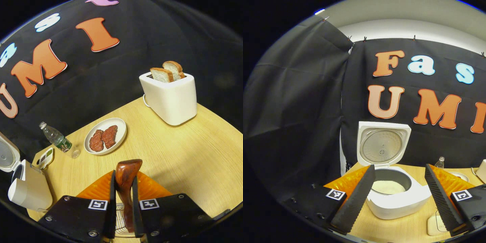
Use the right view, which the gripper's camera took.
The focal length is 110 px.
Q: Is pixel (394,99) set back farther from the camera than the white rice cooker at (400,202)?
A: yes
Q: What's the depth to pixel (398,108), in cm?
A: 84.0 centimetres
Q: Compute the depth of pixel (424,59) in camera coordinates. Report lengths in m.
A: 0.692 metres
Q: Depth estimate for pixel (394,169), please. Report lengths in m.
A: 0.478 metres
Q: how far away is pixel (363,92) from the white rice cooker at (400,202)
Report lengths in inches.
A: 38.0 inches
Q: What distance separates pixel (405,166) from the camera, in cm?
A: 73.4 centimetres
